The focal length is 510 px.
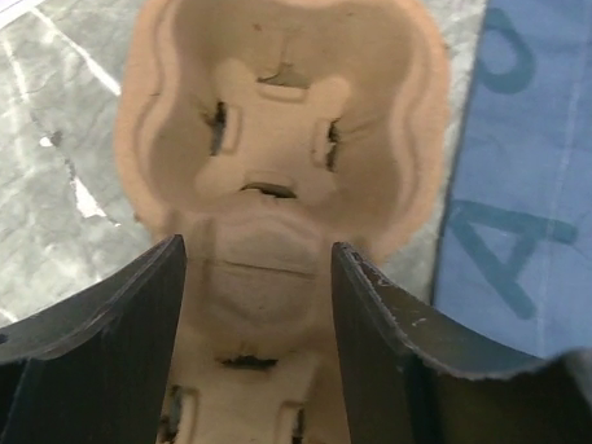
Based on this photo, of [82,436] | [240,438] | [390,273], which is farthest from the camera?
[390,273]

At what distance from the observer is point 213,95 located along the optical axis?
0.191 m

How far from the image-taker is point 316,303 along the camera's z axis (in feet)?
0.504

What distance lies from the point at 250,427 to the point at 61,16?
19.5 centimetres

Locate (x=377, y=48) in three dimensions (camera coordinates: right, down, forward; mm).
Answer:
(29, -62, 180)

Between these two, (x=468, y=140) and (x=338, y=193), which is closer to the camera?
(x=338, y=193)

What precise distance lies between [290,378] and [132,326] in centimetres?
10.1

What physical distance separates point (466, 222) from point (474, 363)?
17.3 centimetres

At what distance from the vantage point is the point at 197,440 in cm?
18.2

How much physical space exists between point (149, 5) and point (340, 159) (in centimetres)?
8.8

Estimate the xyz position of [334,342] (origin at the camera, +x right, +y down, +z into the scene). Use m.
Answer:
(0.013, 0.039, 0.169)

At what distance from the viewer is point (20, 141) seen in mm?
214

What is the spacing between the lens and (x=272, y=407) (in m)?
0.186

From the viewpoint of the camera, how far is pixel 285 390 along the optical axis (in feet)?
0.615

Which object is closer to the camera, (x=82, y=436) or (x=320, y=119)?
(x=82, y=436)

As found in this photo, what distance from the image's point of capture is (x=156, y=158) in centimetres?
15.7

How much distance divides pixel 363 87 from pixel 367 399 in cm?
12.9

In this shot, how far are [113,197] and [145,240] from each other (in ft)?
0.077

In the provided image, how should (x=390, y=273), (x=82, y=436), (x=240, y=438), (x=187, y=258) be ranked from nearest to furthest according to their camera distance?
(x=82, y=436), (x=187, y=258), (x=240, y=438), (x=390, y=273)

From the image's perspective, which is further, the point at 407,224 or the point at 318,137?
the point at 318,137

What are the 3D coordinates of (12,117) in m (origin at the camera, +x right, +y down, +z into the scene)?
(-0.125, -0.046, 0.215)

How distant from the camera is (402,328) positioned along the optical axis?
87 mm

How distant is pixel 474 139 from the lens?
239 mm
